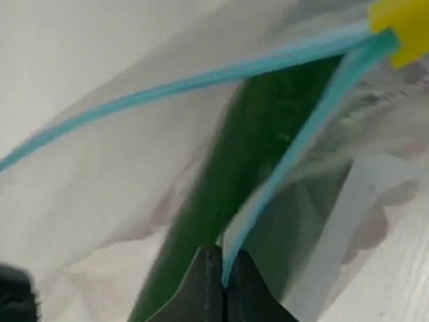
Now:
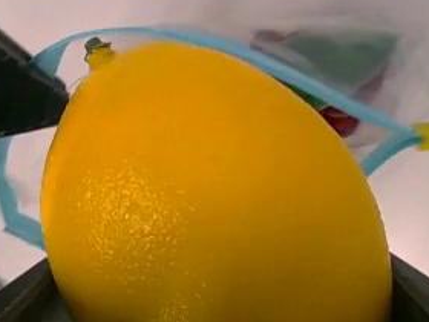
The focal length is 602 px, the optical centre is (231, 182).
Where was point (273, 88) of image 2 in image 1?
moved
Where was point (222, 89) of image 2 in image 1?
moved
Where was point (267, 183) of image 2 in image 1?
moved
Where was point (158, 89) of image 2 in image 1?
moved
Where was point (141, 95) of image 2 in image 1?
moved
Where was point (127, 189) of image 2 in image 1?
moved
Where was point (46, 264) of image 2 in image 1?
on the gripper
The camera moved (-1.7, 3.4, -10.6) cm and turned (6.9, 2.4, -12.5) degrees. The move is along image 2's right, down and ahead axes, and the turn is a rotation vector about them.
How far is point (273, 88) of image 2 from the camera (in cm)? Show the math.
Same point in image 1: it moved, so can't triangulate
Depth by eye ≈ 11.9 cm
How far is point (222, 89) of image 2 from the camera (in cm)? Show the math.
Same point in image 1: it moved, so can't triangulate
Depth by eye ≈ 11.4 cm
